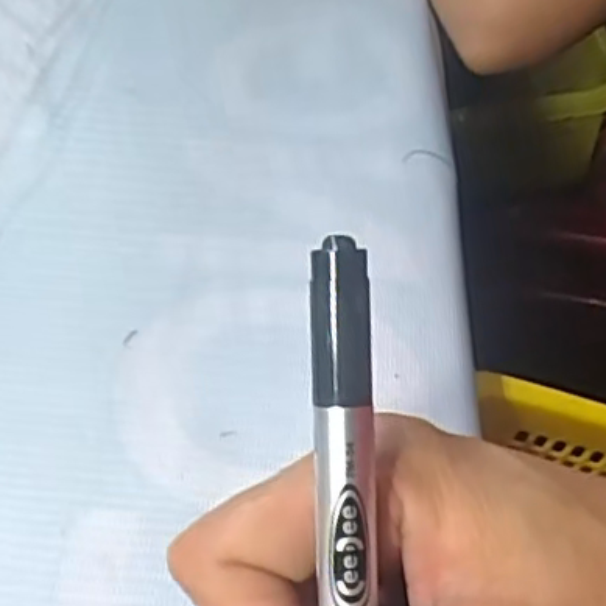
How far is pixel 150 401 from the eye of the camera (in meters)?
0.254

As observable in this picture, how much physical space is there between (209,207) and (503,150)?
1.428 feet

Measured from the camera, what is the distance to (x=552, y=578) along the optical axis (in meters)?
0.146

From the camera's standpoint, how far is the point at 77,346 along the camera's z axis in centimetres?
26.9

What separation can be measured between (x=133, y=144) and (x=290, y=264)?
88 mm

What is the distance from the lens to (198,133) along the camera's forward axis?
0.350 m

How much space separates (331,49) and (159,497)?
0.786 ft

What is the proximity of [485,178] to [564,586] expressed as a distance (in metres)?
0.599

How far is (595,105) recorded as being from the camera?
25.99 inches

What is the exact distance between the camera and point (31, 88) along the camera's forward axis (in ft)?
1.214

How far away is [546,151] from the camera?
2.366 ft

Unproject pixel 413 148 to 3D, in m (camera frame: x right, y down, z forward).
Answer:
(0.042, -0.058, 0.350)

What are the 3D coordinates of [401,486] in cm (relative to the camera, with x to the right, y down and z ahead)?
(1.8, 3.3, 15.5)

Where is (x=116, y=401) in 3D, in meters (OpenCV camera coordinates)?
(-0.055, 0.029, 0.254)

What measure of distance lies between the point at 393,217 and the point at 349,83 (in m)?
0.088

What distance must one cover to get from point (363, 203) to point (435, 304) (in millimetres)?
53

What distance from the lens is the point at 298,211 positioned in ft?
1.039

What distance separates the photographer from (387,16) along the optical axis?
0.423 meters
